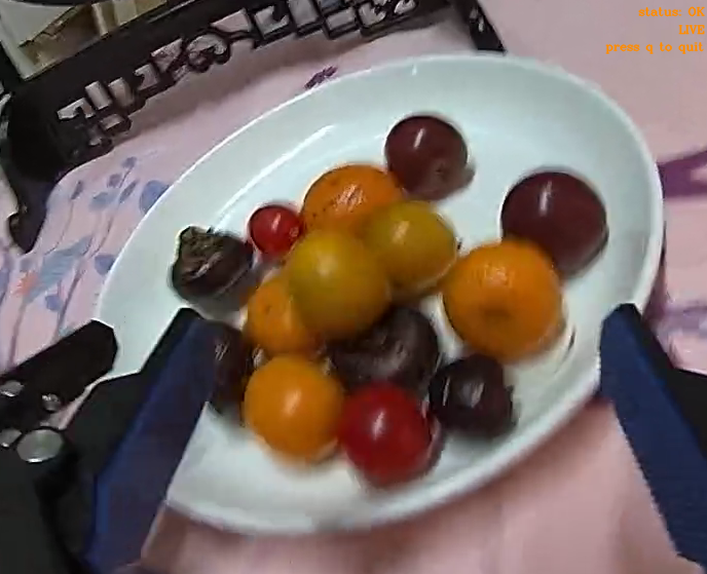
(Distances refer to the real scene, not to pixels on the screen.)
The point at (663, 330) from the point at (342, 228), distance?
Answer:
around 136 millimeters
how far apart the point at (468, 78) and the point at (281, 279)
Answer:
around 148 millimeters
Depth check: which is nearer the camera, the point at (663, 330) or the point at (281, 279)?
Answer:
the point at (663, 330)
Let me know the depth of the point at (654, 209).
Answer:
around 199 millimeters
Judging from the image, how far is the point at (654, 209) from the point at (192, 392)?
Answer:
around 163 millimeters
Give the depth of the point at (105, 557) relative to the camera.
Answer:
around 73 millimeters
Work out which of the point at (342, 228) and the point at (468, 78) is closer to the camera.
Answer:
the point at (342, 228)
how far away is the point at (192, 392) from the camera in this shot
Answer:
around 115 millimeters
